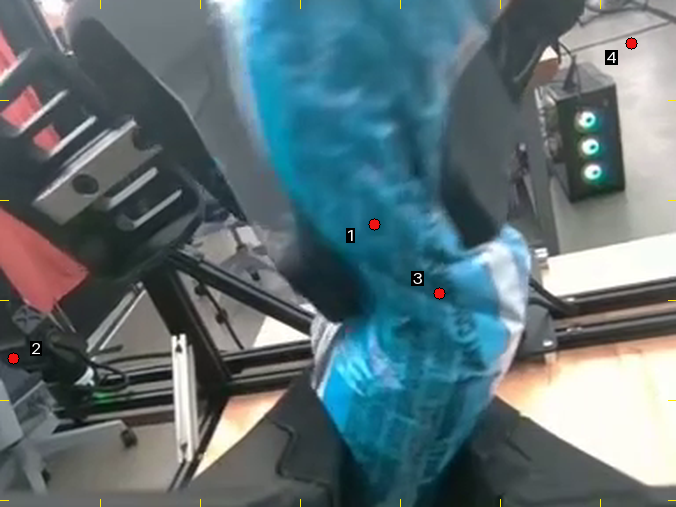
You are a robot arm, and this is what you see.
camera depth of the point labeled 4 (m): 4.158
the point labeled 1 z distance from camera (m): 0.059
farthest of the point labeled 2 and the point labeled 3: point labeled 2
